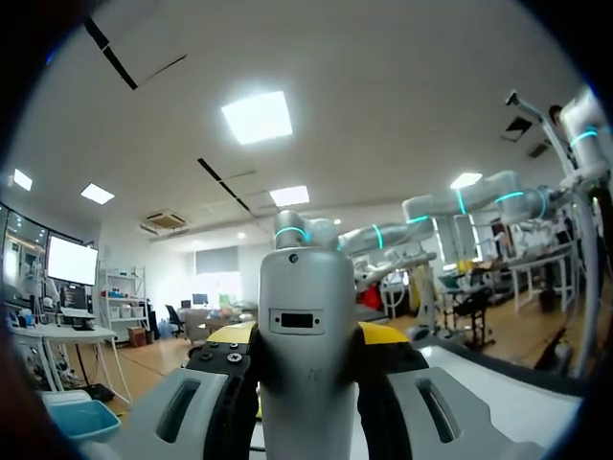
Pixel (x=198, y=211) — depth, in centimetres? About 337.4 cm from the camera.
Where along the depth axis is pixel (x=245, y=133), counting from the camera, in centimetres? The depth is 180.0 cm.
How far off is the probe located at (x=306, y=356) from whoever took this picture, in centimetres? Somewhere near 7.8 cm.
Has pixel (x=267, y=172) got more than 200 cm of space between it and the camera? yes
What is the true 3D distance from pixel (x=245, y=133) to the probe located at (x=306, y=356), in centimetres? Best guess: 215.0 cm.
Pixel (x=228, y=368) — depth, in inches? Its depth is about 2.4 in.
